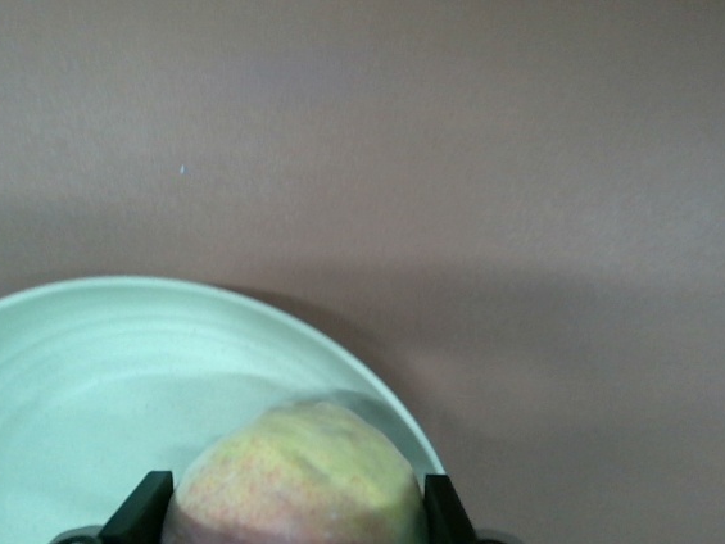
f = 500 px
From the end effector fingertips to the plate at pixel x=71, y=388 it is 9.5 centimetres.
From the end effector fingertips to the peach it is 4.9 centimetres.
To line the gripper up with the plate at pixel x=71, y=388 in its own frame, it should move 8.7 centimetres left and 2.8 centimetres up.
